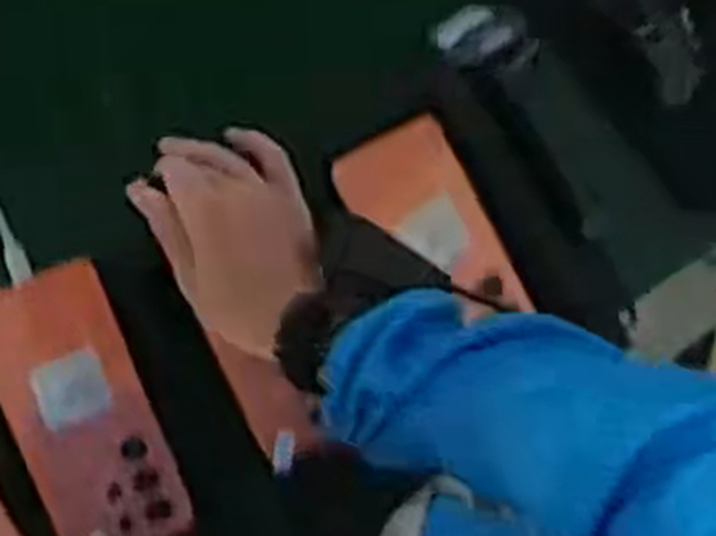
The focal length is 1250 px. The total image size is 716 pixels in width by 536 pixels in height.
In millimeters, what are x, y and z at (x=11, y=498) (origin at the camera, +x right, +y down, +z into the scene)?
(-200, 133, 717)

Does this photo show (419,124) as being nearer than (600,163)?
Yes

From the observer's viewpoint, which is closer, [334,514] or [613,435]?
[613,435]

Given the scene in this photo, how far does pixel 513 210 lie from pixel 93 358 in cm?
27.7

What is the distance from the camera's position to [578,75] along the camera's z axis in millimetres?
900

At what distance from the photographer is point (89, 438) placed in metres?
0.722

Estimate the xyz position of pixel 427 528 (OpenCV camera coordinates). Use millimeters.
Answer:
(39, 148, 716)

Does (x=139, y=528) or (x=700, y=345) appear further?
(x=700, y=345)

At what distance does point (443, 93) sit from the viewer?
796 mm

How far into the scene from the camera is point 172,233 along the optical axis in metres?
0.689

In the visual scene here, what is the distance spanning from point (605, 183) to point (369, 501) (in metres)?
0.288

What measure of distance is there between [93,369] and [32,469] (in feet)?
0.224

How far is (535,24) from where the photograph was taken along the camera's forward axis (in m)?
0.893

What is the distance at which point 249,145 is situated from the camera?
0.743 metres

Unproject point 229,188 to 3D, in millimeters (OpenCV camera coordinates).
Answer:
(-71, -44, 693)

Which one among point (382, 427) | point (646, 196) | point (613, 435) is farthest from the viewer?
point (646, 196)

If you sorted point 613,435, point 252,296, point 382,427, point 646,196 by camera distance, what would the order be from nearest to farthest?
point 613,435, point 382,427, point 252,296, point 646,196

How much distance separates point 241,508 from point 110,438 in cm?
8.8

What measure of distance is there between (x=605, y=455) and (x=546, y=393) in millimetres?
41

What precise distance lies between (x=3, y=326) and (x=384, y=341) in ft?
0.772

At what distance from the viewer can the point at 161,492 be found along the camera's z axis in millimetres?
730

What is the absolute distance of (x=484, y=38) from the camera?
2.671 ft

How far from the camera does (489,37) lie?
816 mm
